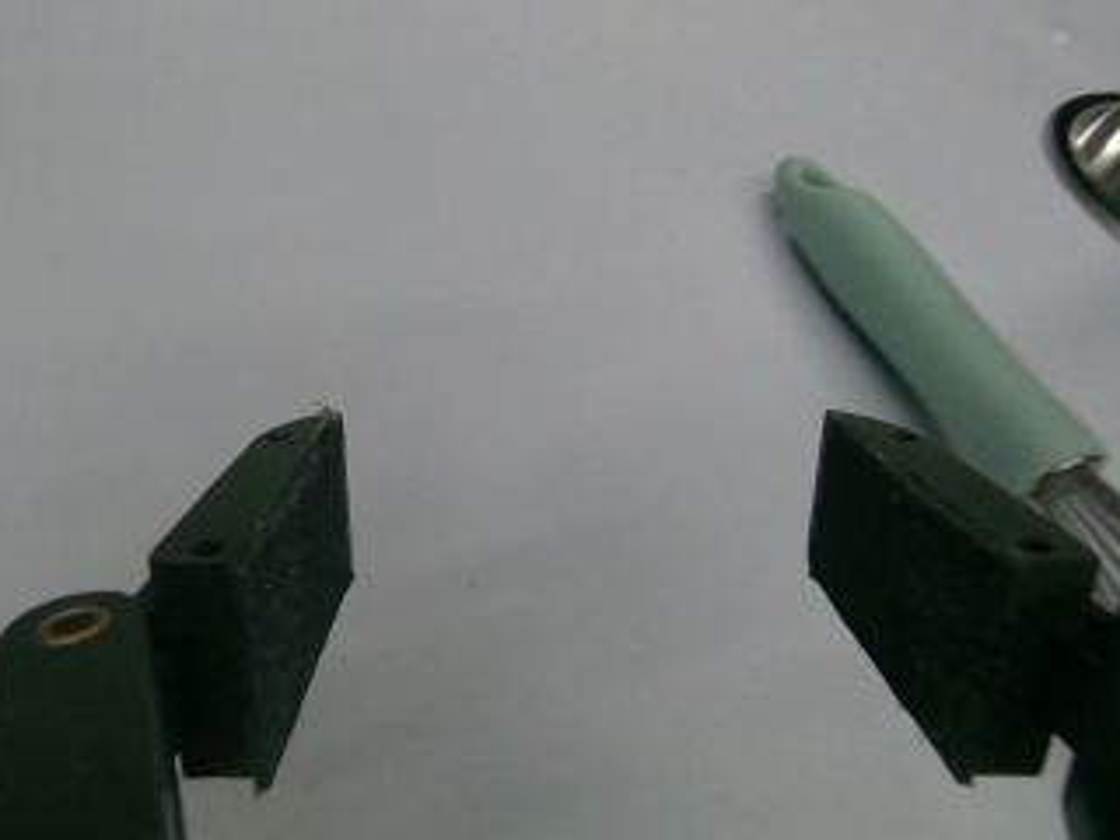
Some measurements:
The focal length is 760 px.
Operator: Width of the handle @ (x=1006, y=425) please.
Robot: 2 centimetres.
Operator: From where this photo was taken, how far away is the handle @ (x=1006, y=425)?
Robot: 17 centimetres.
